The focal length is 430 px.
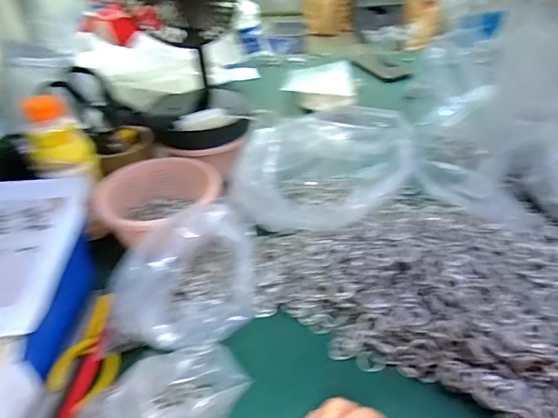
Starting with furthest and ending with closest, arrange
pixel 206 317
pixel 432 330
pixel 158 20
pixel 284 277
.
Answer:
pixel 158 20 → pixel 284 277 → pixel 206 317 → pixel 432 330

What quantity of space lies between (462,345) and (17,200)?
50.4 centimetres

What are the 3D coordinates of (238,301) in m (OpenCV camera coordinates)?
(-0.046, 0.105, 0.483)

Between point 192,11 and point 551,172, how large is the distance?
1.660 ft

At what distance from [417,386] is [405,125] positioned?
30.5 centimetres

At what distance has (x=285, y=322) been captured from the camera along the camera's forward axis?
477 millimetres

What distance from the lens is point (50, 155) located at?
1.743 feet

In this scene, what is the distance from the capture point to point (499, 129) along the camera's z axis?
58.0cm

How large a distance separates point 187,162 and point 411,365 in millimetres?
391

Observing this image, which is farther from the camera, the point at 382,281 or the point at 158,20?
the point at 158,20

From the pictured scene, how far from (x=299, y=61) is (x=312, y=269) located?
771 mm

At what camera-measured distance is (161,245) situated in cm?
45.3

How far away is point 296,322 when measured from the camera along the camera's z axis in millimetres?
473

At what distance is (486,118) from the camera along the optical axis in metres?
0.60

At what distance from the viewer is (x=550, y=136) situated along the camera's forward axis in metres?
0.50

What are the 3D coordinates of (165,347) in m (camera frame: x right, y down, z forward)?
(-0.105, 0.129, 0.400)

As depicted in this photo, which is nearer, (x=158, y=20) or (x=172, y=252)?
(x=172, y=252)

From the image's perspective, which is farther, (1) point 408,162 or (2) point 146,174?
(2) point 146,174

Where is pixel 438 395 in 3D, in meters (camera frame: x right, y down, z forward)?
(0.152, 0.177, 0.397)

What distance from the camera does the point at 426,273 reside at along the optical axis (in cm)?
44.4

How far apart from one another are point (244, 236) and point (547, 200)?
0.38 m

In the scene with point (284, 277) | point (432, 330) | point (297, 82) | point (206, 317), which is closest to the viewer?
point (432, 330)

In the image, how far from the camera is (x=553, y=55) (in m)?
0.51
